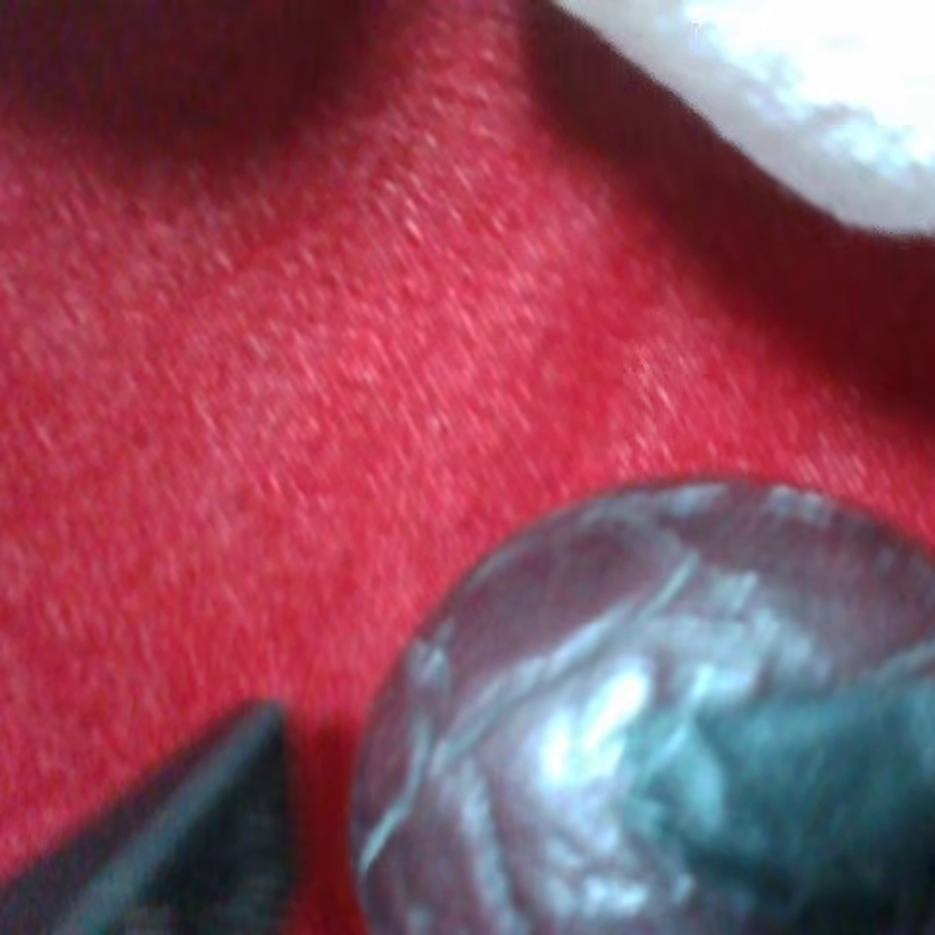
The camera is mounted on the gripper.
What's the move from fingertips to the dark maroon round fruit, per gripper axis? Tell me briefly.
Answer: Estimate: 0.002m right, 0.024m up and 0.024m back.
